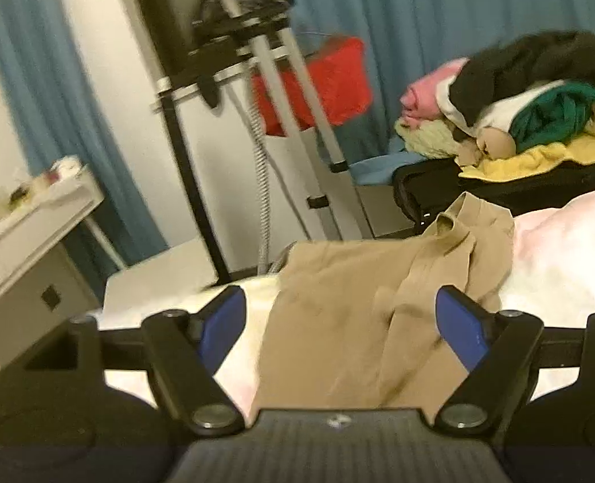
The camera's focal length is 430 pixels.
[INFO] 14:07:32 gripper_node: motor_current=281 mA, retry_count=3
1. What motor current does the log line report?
The log line reports a motor current of 281 mA.
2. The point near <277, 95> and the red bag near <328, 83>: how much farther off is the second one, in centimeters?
13.3 cm
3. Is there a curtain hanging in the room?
Yes, there is.
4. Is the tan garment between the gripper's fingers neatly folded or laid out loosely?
It is laid out loosely, with creases and a bunched-up part.
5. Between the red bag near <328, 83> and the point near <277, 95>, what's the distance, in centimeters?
19.6 cm
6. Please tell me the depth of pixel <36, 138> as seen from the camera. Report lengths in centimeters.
160.2 cm
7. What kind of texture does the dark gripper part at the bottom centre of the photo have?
Ridged, with parallel grooves
